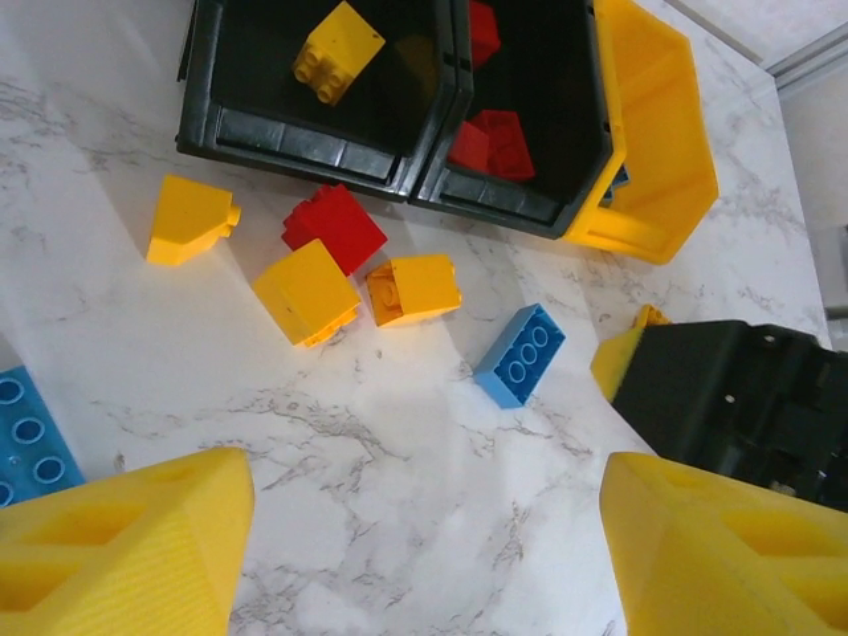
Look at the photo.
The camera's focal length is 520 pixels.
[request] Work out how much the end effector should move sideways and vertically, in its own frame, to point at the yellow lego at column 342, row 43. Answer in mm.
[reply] 50 left / 63 up
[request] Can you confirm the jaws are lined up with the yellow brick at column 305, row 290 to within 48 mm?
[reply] no
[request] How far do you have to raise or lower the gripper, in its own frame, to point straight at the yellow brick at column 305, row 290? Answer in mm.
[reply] 38 down
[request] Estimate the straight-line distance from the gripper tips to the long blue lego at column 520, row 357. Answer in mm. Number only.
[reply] 234
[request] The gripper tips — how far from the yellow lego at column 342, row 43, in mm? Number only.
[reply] 266
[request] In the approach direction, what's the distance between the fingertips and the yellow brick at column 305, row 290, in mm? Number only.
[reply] 150
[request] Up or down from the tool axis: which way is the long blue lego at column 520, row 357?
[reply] down
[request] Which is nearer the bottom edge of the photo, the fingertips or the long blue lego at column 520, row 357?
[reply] the fingertips
